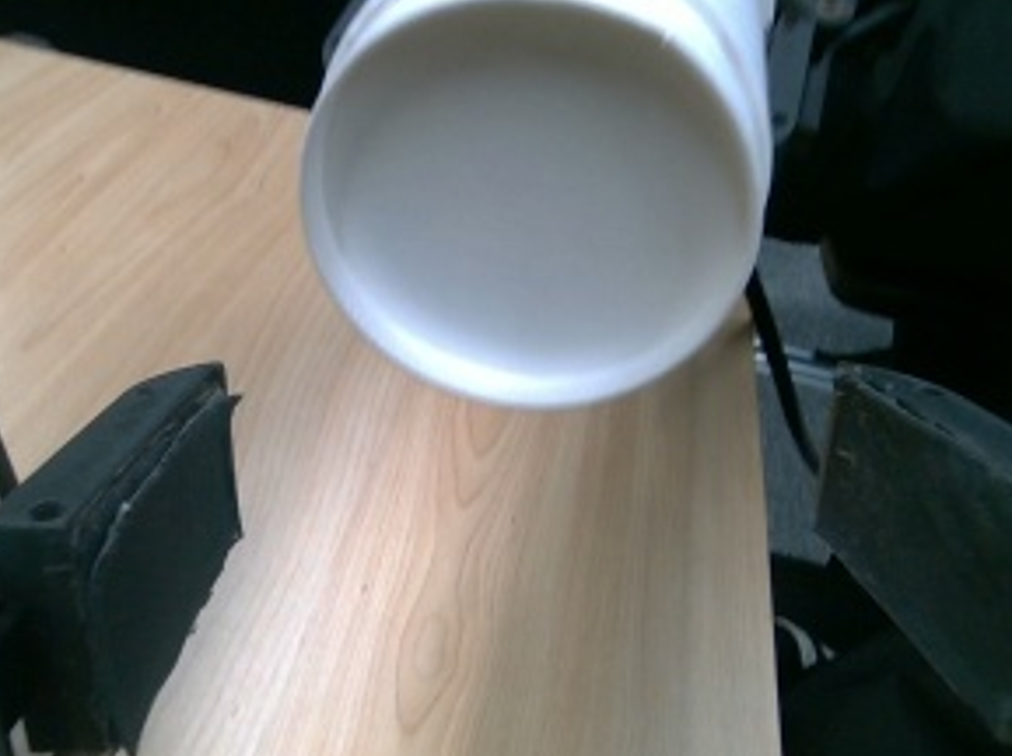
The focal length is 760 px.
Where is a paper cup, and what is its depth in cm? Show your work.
Pixel: (534, 190)
Opposite edges: (306, 173), (768, 173)
Size in the image = 768 - 306 = 462 px
Actual size ≈ 5.9 cm
Distance from the camera = focal length × actual size / size in the image = 760 × 5.9 / 462 = 9.7 cm
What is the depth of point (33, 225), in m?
0.427
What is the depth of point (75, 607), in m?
0.064
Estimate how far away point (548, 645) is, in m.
0.291
